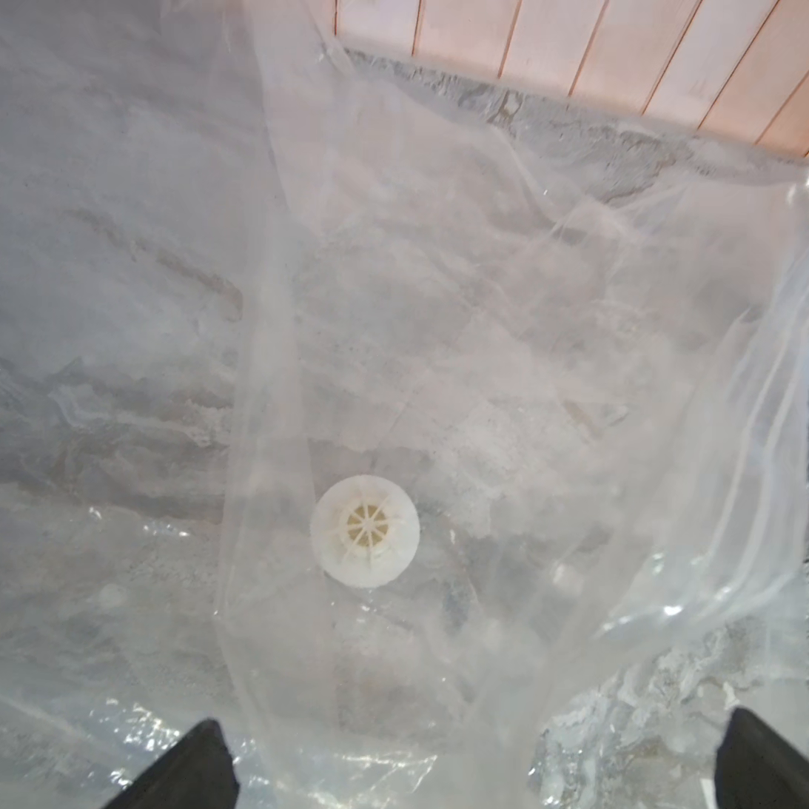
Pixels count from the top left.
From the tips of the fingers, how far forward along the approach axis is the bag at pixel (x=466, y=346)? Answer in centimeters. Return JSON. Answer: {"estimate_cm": 24.4}
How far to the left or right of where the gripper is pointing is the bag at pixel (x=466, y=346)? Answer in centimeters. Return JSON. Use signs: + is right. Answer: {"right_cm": -0.5}
